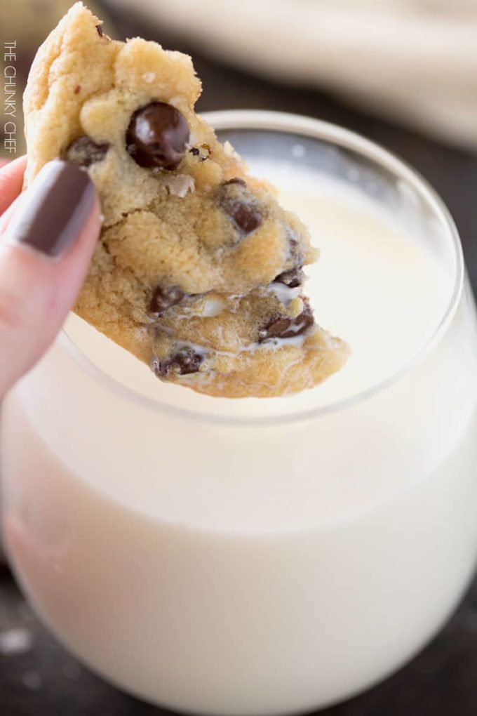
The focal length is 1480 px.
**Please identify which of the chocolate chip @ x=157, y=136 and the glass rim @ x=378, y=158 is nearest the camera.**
The chocolate chip

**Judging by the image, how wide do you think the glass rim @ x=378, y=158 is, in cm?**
5.9 centimeters

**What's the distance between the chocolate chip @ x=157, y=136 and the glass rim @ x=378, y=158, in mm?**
81 millimeters

